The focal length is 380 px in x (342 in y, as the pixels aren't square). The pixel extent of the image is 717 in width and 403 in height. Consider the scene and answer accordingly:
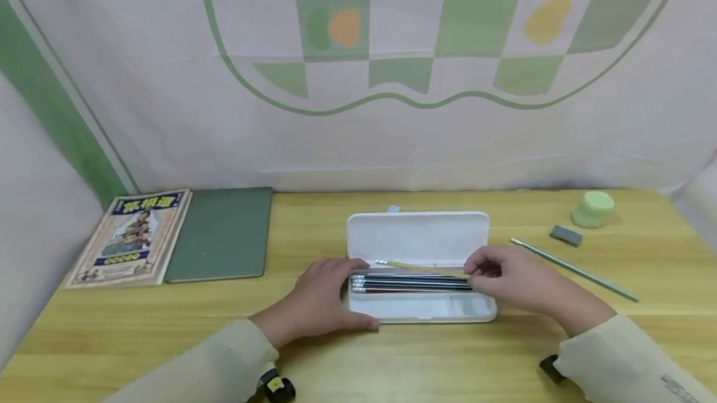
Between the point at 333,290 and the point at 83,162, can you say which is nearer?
the point at 333,290

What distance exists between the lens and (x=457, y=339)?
0.492 m

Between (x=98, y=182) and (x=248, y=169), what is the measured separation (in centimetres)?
25.4

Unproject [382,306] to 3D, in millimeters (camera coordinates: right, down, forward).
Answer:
(32, 160, 514)

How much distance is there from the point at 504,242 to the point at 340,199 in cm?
29.5

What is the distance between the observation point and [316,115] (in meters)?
0.563

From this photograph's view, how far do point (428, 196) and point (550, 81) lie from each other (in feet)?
0.926

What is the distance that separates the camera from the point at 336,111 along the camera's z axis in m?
0.556

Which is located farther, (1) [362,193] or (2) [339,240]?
(1) [362,193]

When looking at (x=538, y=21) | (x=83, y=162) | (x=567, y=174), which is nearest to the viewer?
(x=538, y=21)

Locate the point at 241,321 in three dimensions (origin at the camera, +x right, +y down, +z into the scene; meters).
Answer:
(-0.129, 0.147, 0.410)

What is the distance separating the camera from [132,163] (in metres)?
0.649

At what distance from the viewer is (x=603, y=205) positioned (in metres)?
0.592

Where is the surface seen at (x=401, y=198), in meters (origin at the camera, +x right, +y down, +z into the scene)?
(0.078, -0.006, 0.693)

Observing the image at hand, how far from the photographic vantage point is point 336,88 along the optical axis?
0.523 metres

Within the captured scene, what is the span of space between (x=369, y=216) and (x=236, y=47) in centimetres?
29.8

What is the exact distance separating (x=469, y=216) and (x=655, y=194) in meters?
0.386

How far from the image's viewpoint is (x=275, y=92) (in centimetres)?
52.4

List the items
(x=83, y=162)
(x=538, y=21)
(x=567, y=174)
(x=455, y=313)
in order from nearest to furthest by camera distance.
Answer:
(x=538, y=21) < (x=455, y=313) < (x=83, y=162) < (x=567, y=174)

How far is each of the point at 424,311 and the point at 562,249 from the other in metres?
0.258

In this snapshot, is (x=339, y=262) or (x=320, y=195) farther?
(x=320, y=195)

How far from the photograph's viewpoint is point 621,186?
663 millimetres

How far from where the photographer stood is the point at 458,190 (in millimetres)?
704
